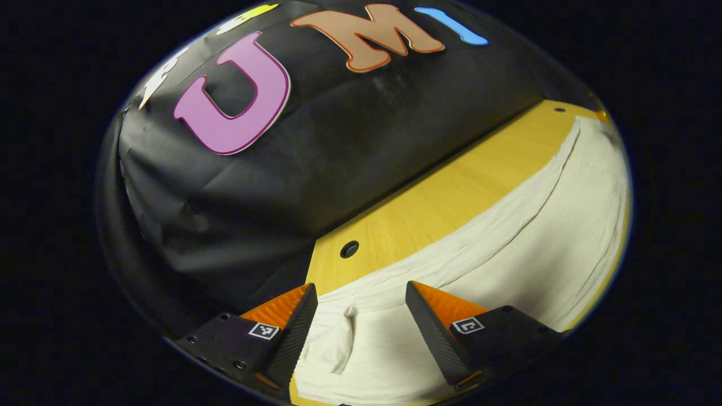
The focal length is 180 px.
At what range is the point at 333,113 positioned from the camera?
1.014ft

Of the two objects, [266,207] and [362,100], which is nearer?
[362,100]

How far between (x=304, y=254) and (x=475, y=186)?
1.632ft

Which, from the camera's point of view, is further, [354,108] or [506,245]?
[354,108]

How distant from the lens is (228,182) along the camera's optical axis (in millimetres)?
335

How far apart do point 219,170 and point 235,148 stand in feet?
0.25

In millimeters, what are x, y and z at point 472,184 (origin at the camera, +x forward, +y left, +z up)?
(301, -219, 49)

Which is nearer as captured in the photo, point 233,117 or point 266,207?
point 233,117

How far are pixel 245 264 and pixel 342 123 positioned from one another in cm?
51.1

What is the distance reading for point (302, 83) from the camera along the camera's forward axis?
10.13 inches

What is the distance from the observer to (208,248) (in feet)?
1.25

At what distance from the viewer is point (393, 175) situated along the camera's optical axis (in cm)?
41.8

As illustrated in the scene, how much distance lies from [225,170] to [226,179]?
0.02 meters

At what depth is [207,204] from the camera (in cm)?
34.2

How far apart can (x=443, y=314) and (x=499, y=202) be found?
23.3cm

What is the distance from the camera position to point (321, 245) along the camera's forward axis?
0.49 metres

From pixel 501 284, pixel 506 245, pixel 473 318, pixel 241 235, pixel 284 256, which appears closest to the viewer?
pixel 473 318

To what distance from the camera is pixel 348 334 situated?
0.647 ft

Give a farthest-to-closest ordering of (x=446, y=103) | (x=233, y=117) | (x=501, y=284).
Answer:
1. (x=446, y=103)
2. (x=233, y=117)
3. (x=501, y=284)

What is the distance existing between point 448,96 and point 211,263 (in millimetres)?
836

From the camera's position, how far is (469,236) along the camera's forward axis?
22.0 centimetres

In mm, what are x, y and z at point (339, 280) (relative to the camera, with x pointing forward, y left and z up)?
(322, 41, -162)

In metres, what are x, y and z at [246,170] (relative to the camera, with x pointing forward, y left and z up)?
(0.333, 0.249, 0.092)
